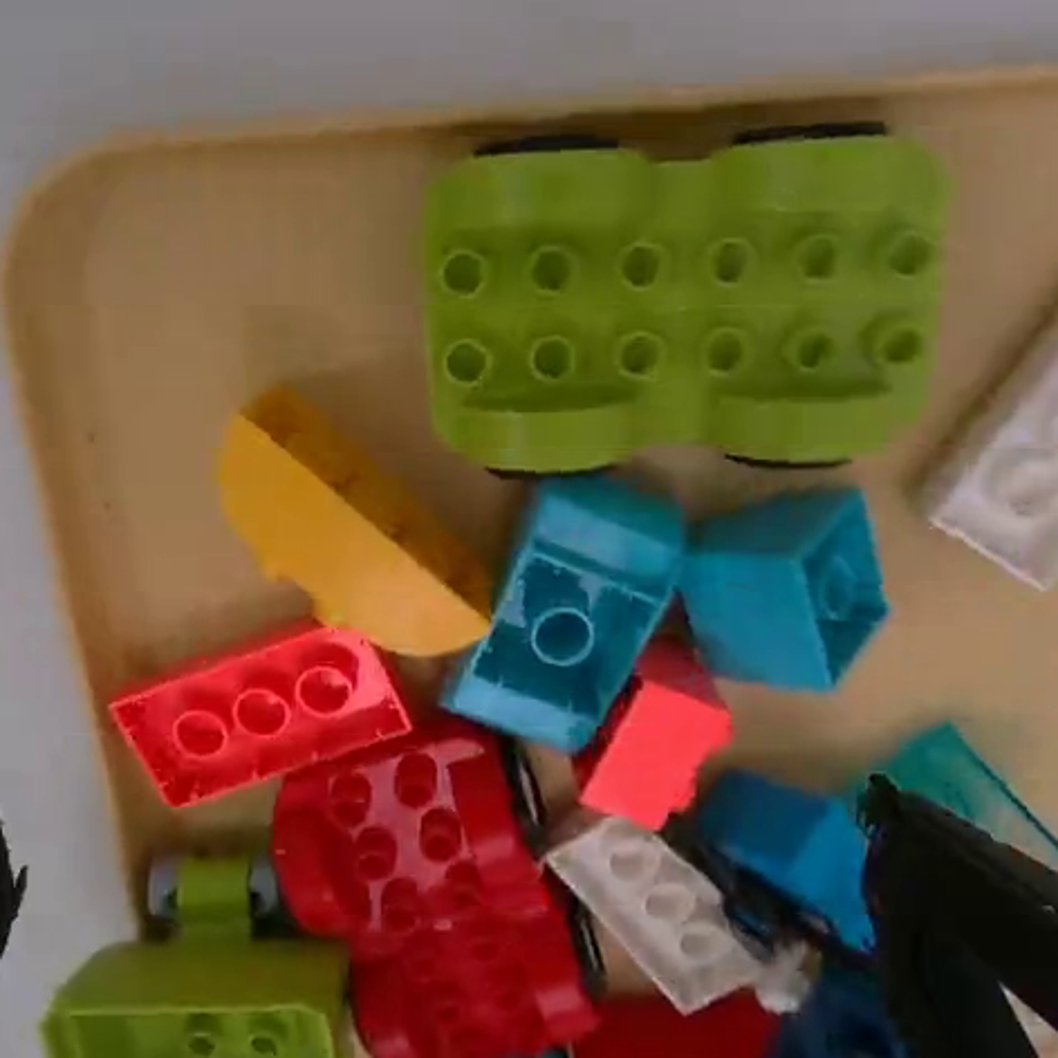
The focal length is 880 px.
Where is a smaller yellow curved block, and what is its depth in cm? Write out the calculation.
Pixel: (330, 521)
Edge pixels: (226, 432), (465, 646)
Size in the image = √((465 − 226)² + (646 − 432)²) = 321 px
True size ≈ 6.2 cm
Depth = focal length × true size ÷ size in the image = 880 × 6.2 ÷ 321 = 17.0 cm
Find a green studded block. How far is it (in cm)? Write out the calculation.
Pixel: (738, 301)
Edge pixels: (426, 314), (939, 296)
Size in the image = √((939 − 426)² + (314 − 296)²) = 513 px
True size ≈ 9.6 cm
Depth = focal length × true size ÷ size in the image = 880 × 9.6 ÷ 513 = 16.5 cm
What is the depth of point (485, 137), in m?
0.173
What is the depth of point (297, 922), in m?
0.213
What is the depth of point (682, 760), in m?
0.184
